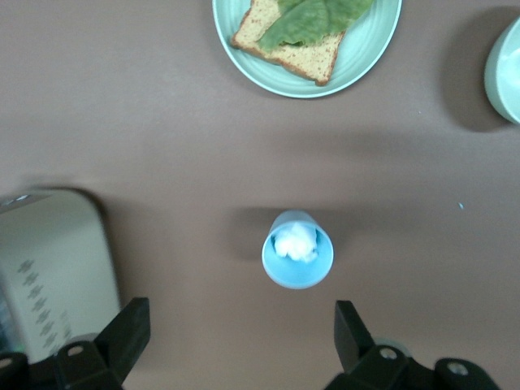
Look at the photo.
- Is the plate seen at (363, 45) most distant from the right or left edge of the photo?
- left
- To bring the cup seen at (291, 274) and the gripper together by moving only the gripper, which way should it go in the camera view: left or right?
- right
